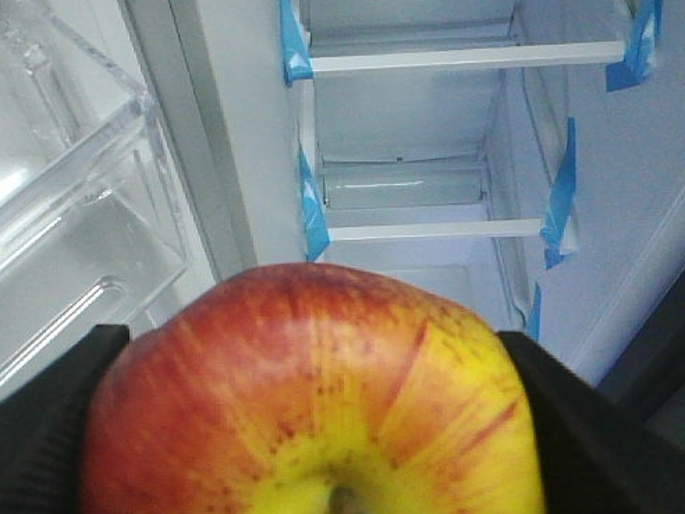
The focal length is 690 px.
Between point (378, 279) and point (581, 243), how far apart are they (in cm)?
64.5

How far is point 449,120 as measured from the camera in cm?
105.0

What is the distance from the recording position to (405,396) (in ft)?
0.30

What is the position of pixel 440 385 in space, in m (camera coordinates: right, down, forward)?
(0.012, 0.016, 0.089)

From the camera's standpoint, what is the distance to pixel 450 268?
1221 mm

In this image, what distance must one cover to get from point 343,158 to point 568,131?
1.534 feet

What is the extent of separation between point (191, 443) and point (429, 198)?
103.6 centimetres

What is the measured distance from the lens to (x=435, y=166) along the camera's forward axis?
1.11m

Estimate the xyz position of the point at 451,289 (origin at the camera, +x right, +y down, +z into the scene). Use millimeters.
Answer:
(188, 54, 1201)

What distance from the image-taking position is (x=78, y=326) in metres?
0.22

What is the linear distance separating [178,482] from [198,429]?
0.01m

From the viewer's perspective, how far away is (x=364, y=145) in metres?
1.10

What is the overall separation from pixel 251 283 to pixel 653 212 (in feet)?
1.66

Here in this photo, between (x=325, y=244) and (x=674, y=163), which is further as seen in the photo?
(x=325, y=244)

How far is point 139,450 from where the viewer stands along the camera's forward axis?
0.08 metres

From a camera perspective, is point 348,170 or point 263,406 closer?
point 263,406

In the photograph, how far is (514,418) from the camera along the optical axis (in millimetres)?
93

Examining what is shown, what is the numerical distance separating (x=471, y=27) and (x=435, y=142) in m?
0.22

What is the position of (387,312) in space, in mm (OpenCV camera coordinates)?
(6, 8, 95)

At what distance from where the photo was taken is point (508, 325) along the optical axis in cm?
97.5

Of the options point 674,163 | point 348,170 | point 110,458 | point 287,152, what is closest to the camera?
point 110,458

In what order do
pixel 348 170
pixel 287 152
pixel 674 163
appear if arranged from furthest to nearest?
pixel 348 170, pixel 287 152, pixel 674 163

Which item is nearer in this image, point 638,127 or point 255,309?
point 255,309
